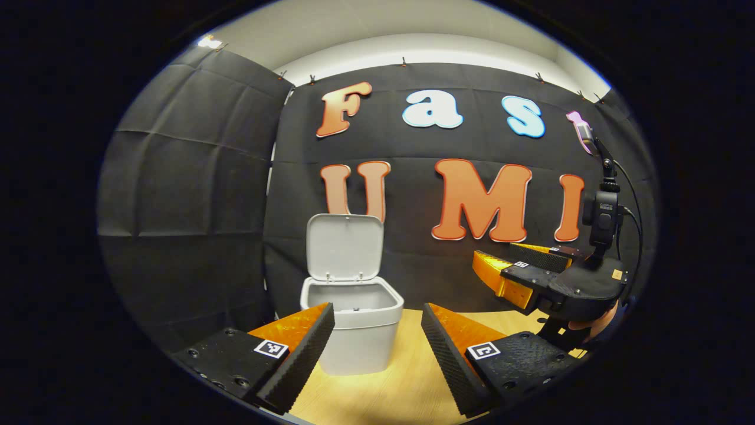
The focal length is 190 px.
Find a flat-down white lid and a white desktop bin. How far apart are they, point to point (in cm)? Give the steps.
Flat-down white lid: at (344, 235), depth ≈ 50.4 cm
White desktop bin: at (344, 282), depth ≈ 51.5 cm
Offset across the image ≈ 16.1 cm
Depth offset = 51.5 − 50.4 = 1.1 cm
Distance = √(offset across the image² + depth offset²) = √(16.1² + 1.1²) = 16.1 cm
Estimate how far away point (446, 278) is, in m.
0.69
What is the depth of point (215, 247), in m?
0.56
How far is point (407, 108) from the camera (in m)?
0.70
